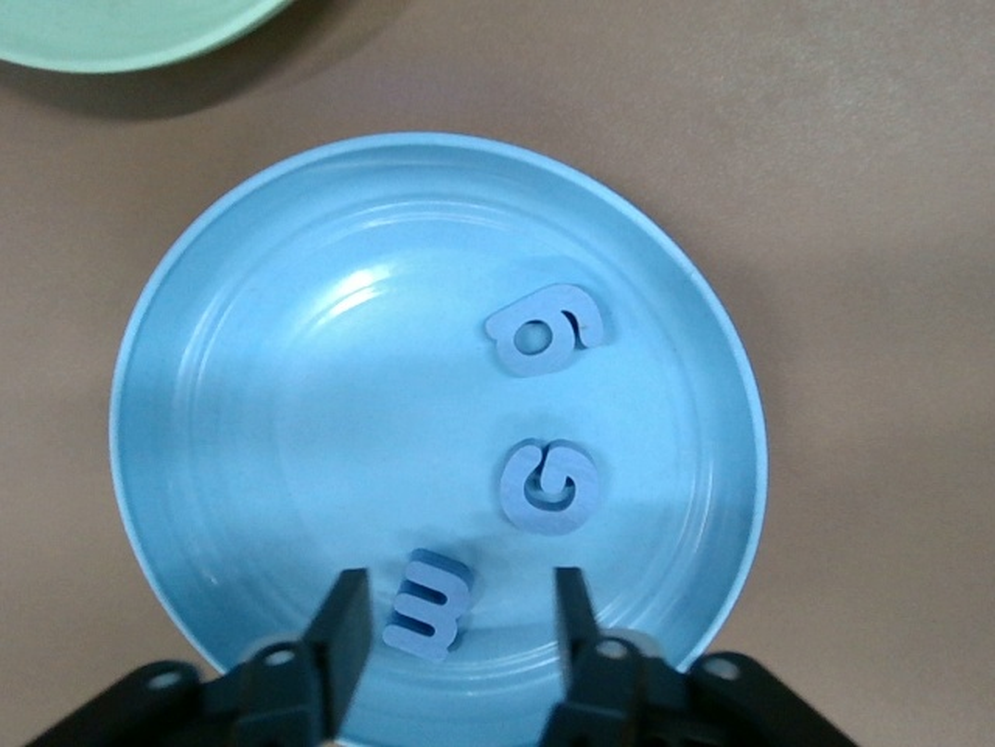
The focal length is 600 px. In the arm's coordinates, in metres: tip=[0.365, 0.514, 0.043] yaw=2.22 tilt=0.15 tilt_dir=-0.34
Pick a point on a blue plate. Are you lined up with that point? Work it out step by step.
Blue plate: at (319, 413)
Spot straight below the gripper: (482, 529)
Offset right in the image ≈ -0.054 m
Offset up in the image ≈ 0.040 m
Image right, in the arm's axes = (cos(yaw), sin(yaw)) = (cos(2.22), sin(2.22)) = (-0.605, 0.797)
Image up, in the arm's axes = (-sin(yaw), cos(yaw)) = (-0.797, -0.605)
Move = offset right * image right + offset up * image up = -0.054 * (-0.605, 0.797) + 0.040 * (-0.797, -0.605) = (0.001, -0.067) m
Target = tip + move = (0.365, 0.514) + (0.001, -0.067) = (0.366, 0.447) m
Length of the move = sqrt(0.001^2 + (-0.067)^2) = 0.067 m
Lined up (within 0.02 m)? 0.067 >= 0.02, so no
